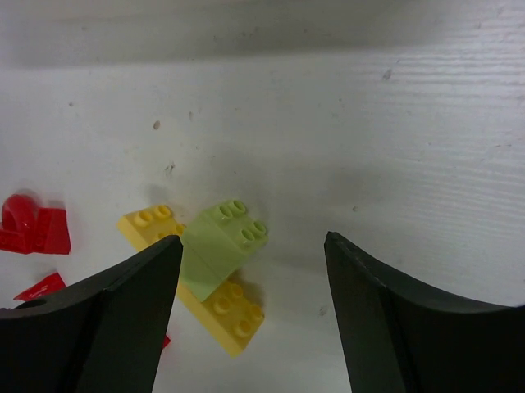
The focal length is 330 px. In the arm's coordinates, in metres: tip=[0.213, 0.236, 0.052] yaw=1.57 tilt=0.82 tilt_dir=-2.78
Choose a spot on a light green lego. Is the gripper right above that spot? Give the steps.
Light green lego: pixel (223, 237)
Where the gripper would land: (275, 227)
Error right in the picture ≈ -0.015 m
Error up in the picture ≈ 0.000 m
Picture right, in the arm's axes = (cos(yaw), sin(yaw)) = (cos(1.57), sin(1.57)) = (0.001, 1.000)
Picture up, in the arm's axes = (-sin(yaw), cos(yaw)) = (-1.000, 0.001)
Move = error right × picture right + error up × picture up = -0.015 × (0.001, 1.000) + 0.000 × (-1.000, 0.001) = (0.000, -0.015) m
Goal = tip + move = (0.213, 0.236) + (0.000, -0.015) = (0.213, 0.221) m
Distance to move = √(0.000² + (-0.015)²) = 0.015 m
Lined up (within 0.02 m)? 0.015 < 0.02, so yes
